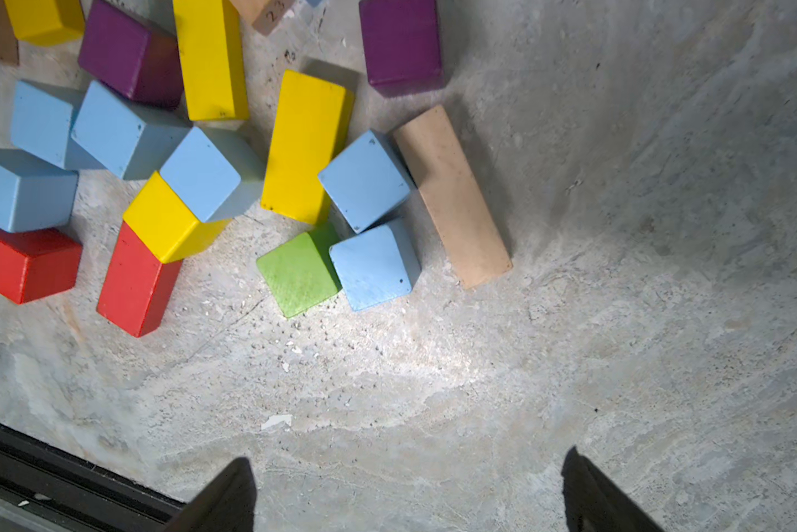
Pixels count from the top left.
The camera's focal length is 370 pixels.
**To push the light sky-blue matte brick @ 212,171 off the farther of the photo's left and right edges, which side of it do I poke, right or left?**
Left.

**If this shot were displayed mirrored, like a selfie preview, is the light blue cube @ 374,259 on the left or right of the light sky-blue matte brick @ 212,171?**
Left.

**Plotting raw top-origin pixel (x, y) centers on a standard y-up chart, which point sits nearer the chart's top, the wooden block @ 430,146 or the light blue cube @ 374,259?**
The light blue cube.

**If the photo were rotated 180 degrees, would the blue block @ 20,192 be to the right or left of the wooden block @ 430,146?**
Right.

**Setting something down next to the blue block @ 20,192 but not between the light blue cube @ 374,259 and the blue block @ 20,192, which side of the blue block @ 20,192 should it go, right or left?**
Left.

